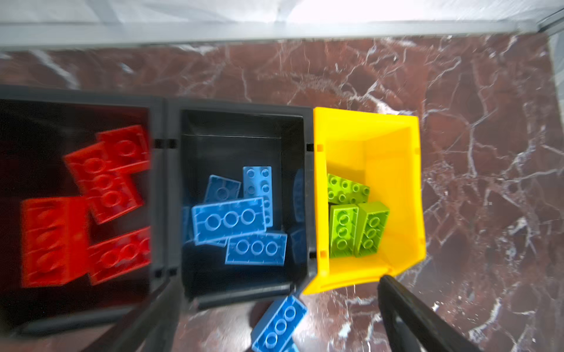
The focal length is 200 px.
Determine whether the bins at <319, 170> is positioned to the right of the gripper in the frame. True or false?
true
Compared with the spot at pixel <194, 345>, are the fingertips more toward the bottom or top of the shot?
top
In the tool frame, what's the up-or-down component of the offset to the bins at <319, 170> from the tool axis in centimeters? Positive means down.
-1.1
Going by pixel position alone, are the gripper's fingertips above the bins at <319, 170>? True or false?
false
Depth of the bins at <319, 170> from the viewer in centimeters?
17.8
